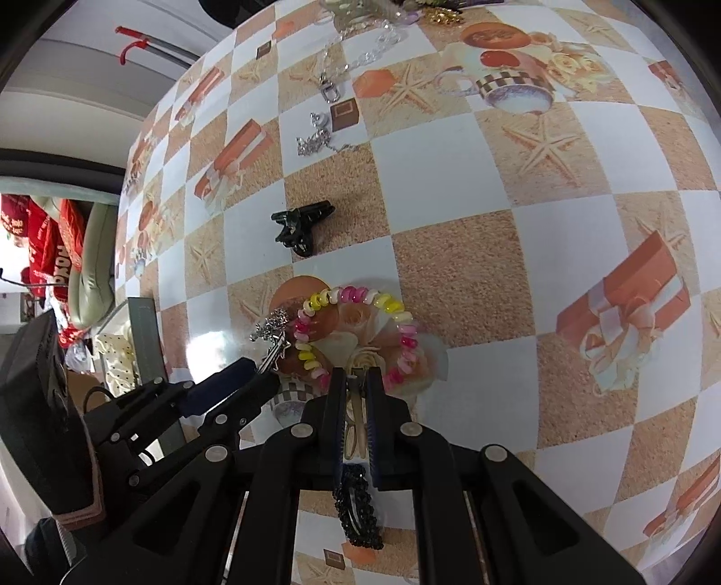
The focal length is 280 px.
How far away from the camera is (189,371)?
0.231m

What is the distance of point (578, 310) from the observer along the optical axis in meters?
0.103

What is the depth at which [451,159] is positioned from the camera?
127 mm

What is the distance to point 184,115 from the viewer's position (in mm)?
246

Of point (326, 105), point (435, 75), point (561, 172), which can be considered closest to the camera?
point (561, 172)

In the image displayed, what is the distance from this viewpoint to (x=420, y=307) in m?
0.139

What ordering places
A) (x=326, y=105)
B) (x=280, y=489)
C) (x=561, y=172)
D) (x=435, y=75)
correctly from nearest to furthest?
(x=280, y=489) → (x=561, y=172) → (x=435, y=75) → (x=326, y=105)

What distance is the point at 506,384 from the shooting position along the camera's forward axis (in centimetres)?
12.0

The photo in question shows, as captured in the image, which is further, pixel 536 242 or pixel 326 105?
pixel 326 105

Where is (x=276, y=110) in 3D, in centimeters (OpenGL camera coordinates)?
(-6.3, 16.0, -17.8)

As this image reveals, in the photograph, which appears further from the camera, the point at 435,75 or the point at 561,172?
the point at 435,75

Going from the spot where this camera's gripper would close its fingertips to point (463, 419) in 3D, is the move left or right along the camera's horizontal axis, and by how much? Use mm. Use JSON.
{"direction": "right", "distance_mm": 56}

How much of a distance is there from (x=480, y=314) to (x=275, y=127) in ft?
0.644

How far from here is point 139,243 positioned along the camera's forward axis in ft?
0.937

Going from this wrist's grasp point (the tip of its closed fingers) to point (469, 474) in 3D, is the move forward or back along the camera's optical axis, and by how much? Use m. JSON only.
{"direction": "back", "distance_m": 0.068}

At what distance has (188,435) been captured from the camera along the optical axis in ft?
0.798

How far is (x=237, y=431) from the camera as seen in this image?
12.9cm

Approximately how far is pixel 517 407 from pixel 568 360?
0.116ft

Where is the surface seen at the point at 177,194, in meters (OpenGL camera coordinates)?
(-0.191, 0.123, -0.239)

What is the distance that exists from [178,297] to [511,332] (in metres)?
0.275

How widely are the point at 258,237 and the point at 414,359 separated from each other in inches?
5.21

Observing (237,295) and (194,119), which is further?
(194,119)

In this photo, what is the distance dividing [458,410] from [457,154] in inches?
5.34

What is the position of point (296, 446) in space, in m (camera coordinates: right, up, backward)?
(-0.016, -0.038, -0.068)

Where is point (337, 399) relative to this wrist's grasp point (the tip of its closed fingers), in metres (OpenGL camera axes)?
(-0.007, 0.004, 0.035)

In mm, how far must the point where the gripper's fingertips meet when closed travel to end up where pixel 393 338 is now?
32

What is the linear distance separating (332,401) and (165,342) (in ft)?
0.832
